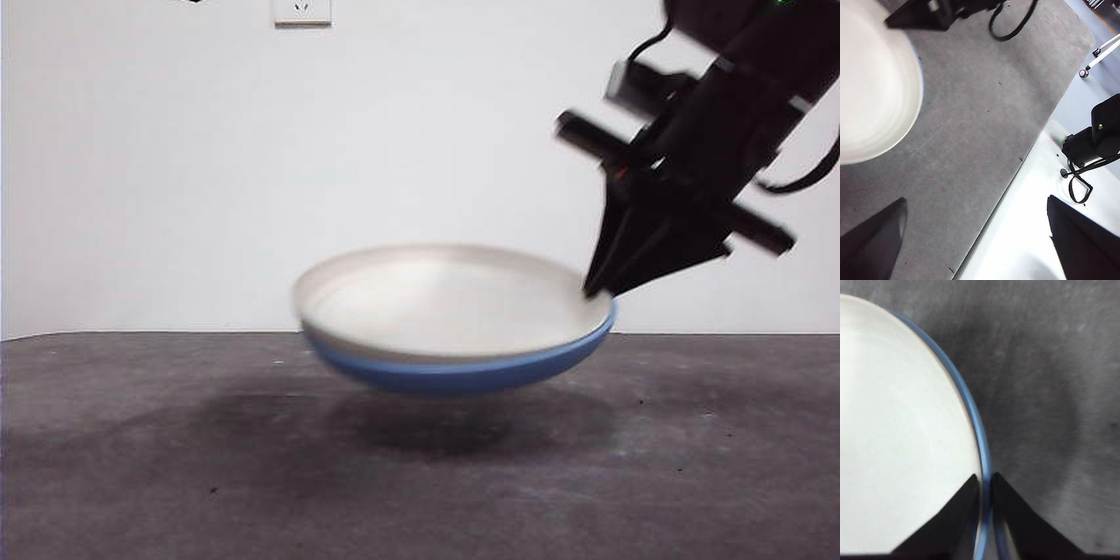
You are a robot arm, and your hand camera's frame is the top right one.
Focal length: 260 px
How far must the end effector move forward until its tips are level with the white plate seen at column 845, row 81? approx. 8.5 in
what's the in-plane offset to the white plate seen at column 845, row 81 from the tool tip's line left by 6.2 in, then up by 1.0 in
